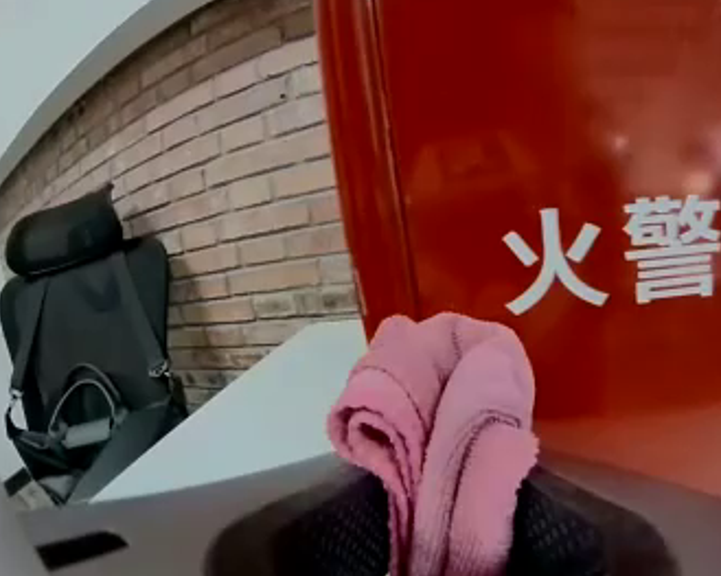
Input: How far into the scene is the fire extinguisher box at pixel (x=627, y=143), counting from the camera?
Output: 7.7 cm
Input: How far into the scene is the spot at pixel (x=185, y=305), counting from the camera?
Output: 82.6 cm
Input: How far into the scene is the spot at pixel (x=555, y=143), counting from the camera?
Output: 8.8 cm
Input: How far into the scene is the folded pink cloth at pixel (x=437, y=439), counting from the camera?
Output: 8.4 cm
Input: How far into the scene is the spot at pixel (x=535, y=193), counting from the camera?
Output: 9.4 cm
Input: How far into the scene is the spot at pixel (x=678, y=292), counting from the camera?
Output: 7.9 cm
